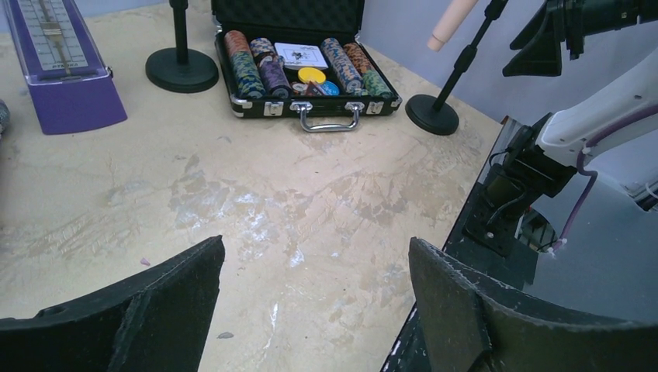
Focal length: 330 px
Prompt: How far is the fingertip position from the purple metronome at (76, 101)?
a. 62.6 cm
b. 40.9 cm
c. 146.4 cm
d. 95.7 cm
Response: b

